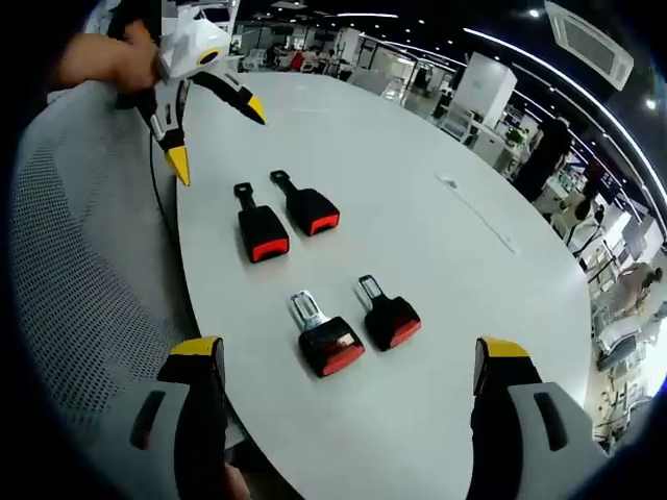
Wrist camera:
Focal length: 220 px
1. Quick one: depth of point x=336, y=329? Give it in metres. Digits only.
0.196
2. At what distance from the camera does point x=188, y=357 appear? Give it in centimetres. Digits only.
7.4
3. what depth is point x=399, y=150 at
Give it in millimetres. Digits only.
592
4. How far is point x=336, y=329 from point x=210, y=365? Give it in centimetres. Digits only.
13.6
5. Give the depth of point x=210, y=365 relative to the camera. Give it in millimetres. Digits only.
72
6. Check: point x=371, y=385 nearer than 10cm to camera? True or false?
False.
